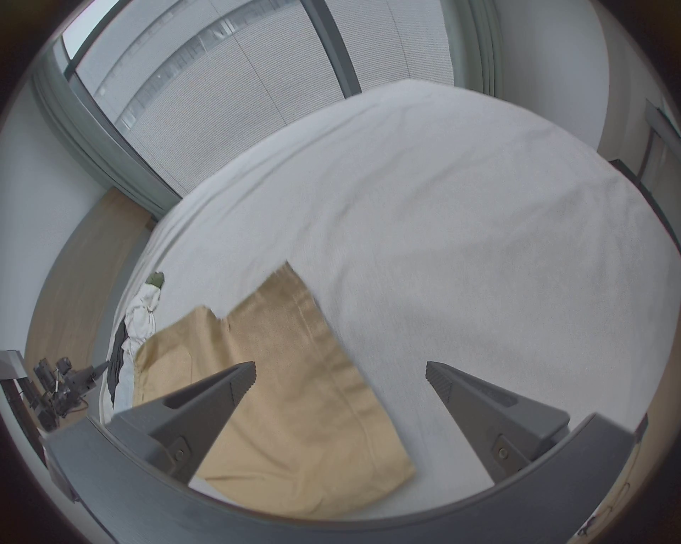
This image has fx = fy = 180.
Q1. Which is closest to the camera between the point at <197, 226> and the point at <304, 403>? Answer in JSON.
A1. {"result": "point at <304, 403>"}

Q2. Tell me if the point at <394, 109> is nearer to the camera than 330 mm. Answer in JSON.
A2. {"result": false}

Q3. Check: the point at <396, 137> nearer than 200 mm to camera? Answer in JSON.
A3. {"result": false}

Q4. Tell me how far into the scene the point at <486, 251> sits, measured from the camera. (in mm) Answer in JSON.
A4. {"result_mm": 160}

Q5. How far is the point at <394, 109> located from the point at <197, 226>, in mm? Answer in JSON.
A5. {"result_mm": 734}

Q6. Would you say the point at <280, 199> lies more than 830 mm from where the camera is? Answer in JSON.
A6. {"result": false}

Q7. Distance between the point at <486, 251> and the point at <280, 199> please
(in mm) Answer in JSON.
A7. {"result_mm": 364}

